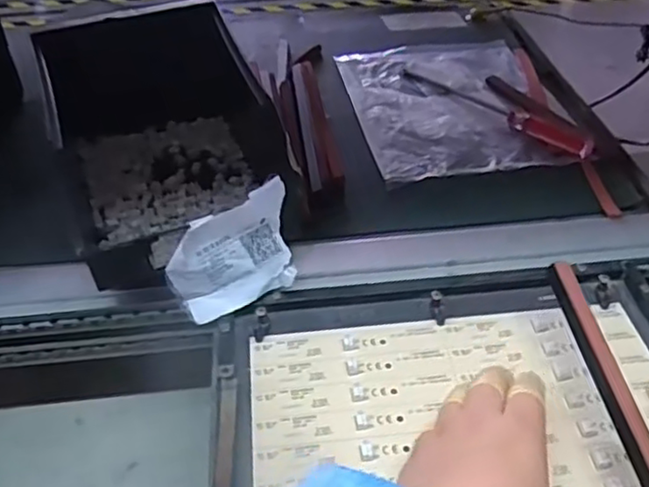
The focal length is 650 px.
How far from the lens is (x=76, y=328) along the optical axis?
46.6cm

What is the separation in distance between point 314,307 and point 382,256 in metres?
0.071

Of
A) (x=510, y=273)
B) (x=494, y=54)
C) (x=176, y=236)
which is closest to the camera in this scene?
(x=176, y=236)

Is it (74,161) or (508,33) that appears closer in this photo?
(74,161)

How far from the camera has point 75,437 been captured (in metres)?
0.510

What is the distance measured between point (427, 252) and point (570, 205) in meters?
0.140

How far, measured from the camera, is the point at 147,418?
1.714 feet

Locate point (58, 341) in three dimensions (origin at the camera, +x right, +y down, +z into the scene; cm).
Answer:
(-19.4, 7.1, 47.3)

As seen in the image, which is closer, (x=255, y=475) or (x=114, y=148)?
(x=255, y=475)

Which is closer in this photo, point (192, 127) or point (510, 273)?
point (510, 273)

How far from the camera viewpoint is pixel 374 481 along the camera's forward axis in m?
0.245

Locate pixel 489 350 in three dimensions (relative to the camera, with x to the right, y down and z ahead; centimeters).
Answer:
(11.0, 7.2, 43.4)

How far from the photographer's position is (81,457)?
1.640ft

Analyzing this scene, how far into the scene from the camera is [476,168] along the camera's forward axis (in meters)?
0.570

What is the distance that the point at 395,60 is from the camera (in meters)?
0.720

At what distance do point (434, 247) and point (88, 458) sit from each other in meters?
0.311

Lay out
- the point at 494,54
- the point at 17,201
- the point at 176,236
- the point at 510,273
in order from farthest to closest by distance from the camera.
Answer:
1. the point at 494,54
2. the point at 17,201
3. the point at 510,273
4. the point at 176,236

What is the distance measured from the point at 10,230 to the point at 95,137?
4.64 inches

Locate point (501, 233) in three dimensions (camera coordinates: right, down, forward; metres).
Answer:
(0.137, -0.008, 0.505)

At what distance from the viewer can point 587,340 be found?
0.386 meters

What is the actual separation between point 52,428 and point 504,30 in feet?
2.119

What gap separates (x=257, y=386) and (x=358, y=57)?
1.461 ft

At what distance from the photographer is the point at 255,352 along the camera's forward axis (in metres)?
0.436
